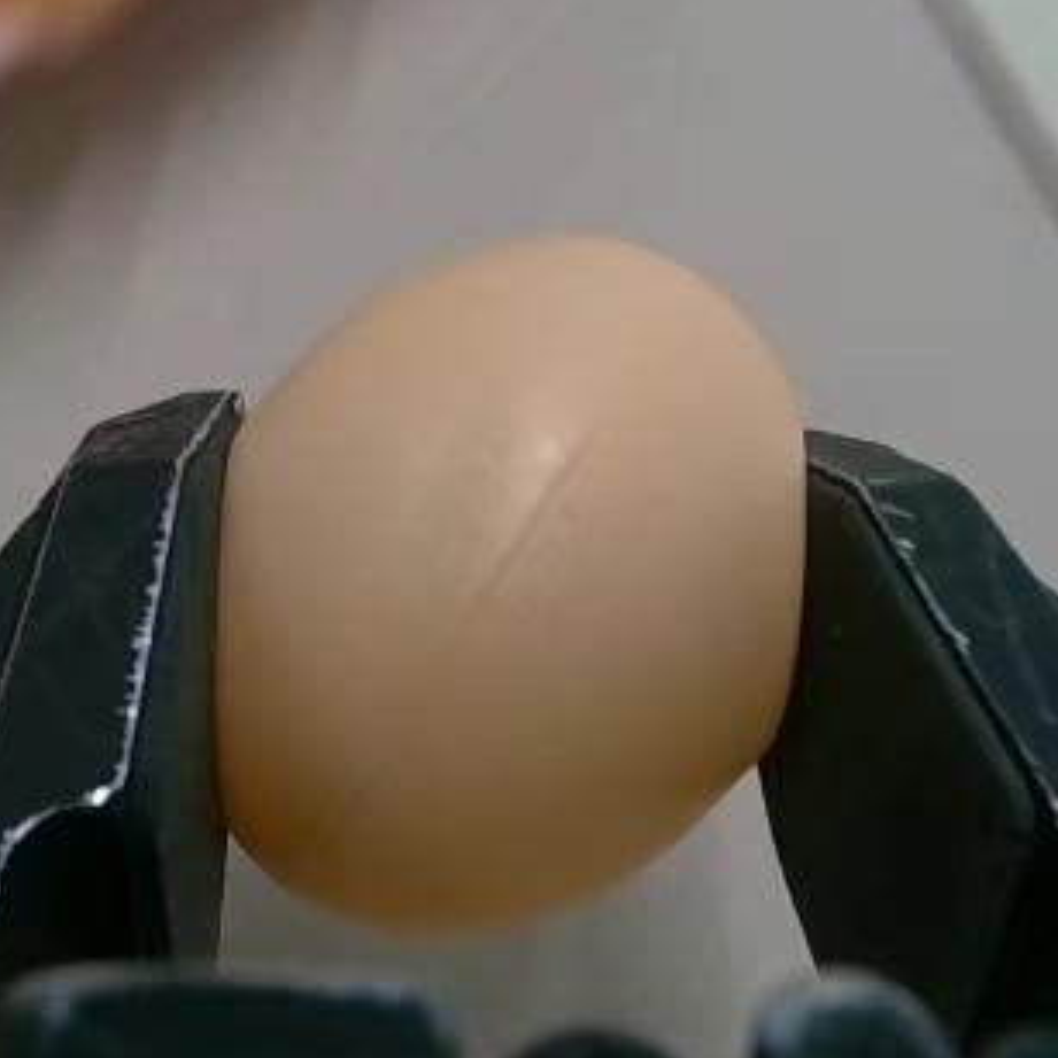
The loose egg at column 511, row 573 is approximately 3 cm in width.
